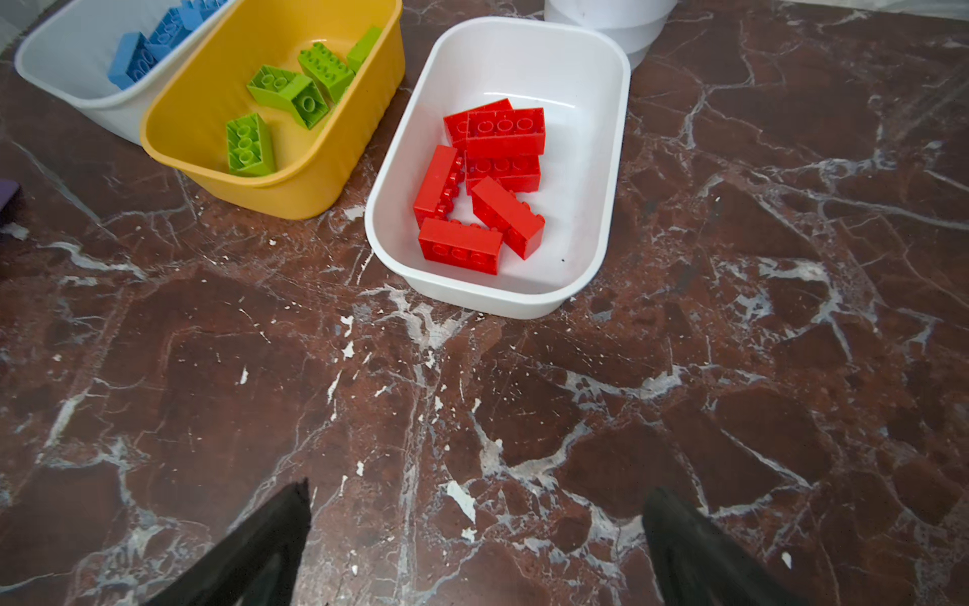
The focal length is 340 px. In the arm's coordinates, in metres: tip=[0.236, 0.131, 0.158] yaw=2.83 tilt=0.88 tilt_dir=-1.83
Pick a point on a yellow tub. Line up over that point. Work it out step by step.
Yellow tub: pixel (315, 183)
Going straight down, the gripper lands at: (483, 478)
Gap right in the picture ≈ -0.131 m
Gap up in the picture ≈ 0.206 m
Picture right, in the arm's axes = (cos(yaw), sin(yaw)) = (cos(2.83), sin(2.83)) = (-0.952, 0.307)
Picture up, in the arm's axes = (-sin(yaw), cos(yaw)) = (-0.307, -0.952)
Move = gap right × picture right + gap up × picture up = -0.131 × (-0.952, 0.307) + 0.206 × (-0.307, -0.952) = (0.061, -0.236) m
Goal = tip + move = (0.236, 0.131) + (0.061, -0.236) = (0.297, -0.105) m
Distance to move = √(0.061² + (-0.236)²) = 0.244 m
Already lined up (within 0.02 m)? 0.244 ≥ 0.02, so no
